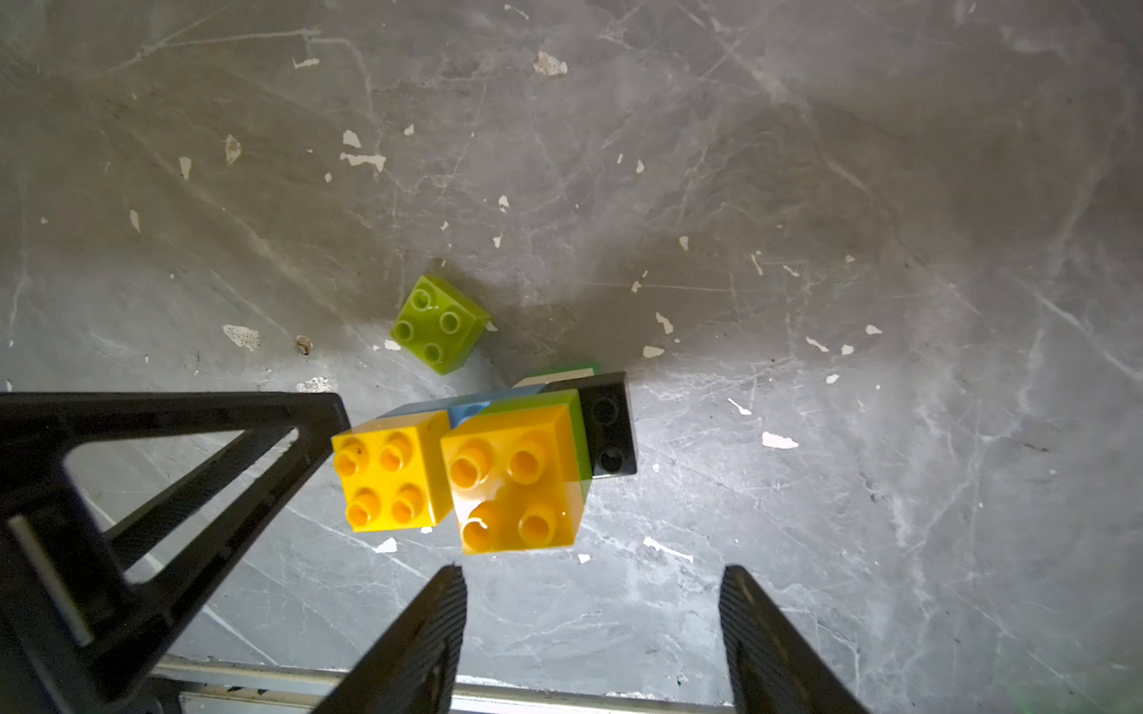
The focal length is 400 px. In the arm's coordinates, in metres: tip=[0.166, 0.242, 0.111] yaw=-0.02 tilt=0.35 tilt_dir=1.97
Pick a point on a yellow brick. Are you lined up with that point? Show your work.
Yellow brick: at (387, 454)
Going straight down, the gripper lands at: (620, 434)
Gap right in the picture ~ -0.068 m
Gap up in the picture ~ 0.017 m, ignoring height (the point only appears below the landing spot because of the viewpoint)
Picture right, in the arm's axes = (cos(yaw), sin(yaw)) = (cos(-0.02), sin(-0.02)) = (1.000, -0.020)
Picture up, in the arm's axes = (-sin(yaw), cos(yaw)) = (0.020, 1.000)
Move = gap right * picture right + gap up * picture up = -0.068 * (1.000, -0.020) + 0.017 * (0.020, 1.000) = (-0.068, 0.018) m
Target = tip + move = (0.166, 0.242) + (-0.068, 0.018) = (0.098, 0.260) m
Distance to move = sqrt((-0.068)**2 + 0.018**2) = 0.070 m
Lined up (within 0.02 m)? 0.070 >= 0.02, so no
